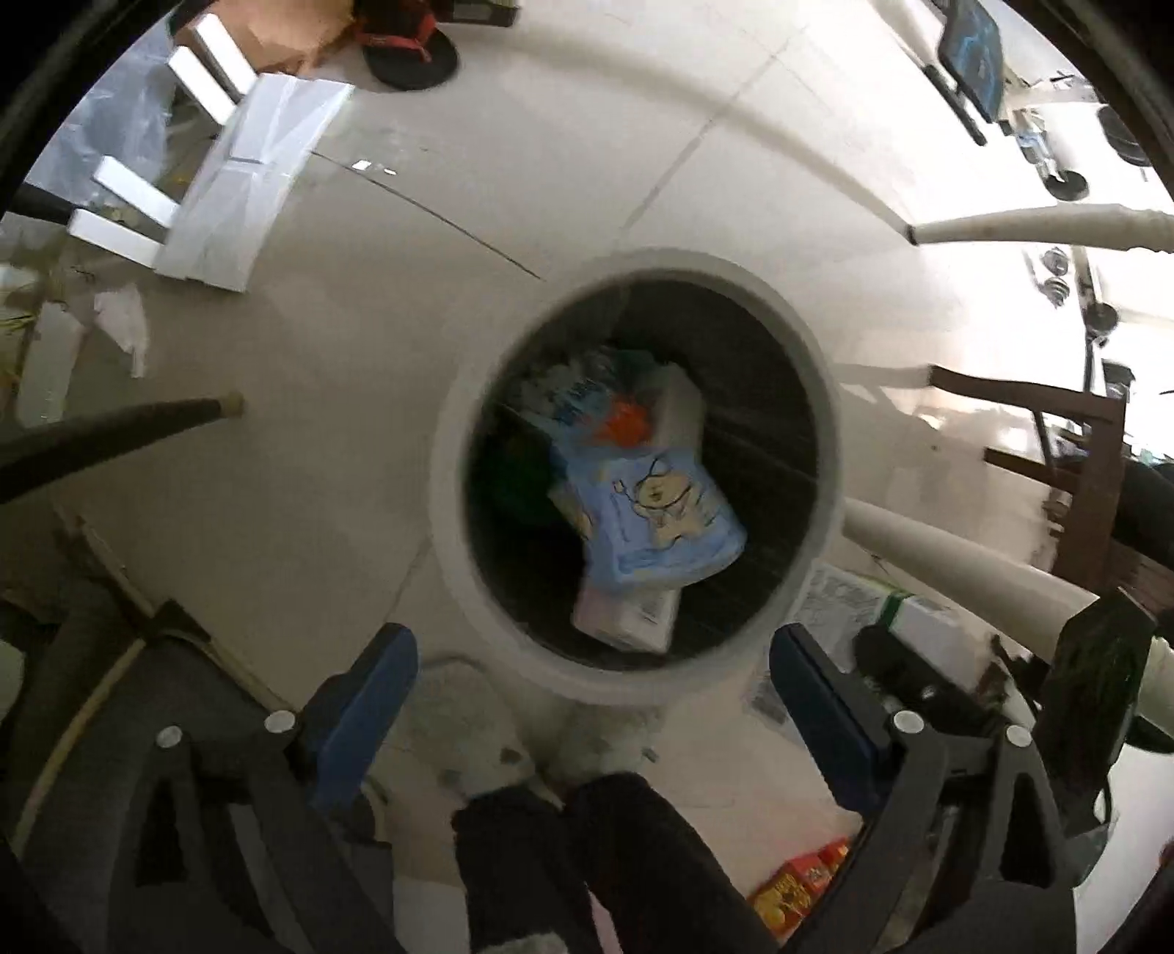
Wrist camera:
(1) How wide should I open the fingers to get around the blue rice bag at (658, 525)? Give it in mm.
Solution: about 87 millimetres
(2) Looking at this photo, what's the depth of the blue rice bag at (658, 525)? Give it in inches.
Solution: about 9.2 inches
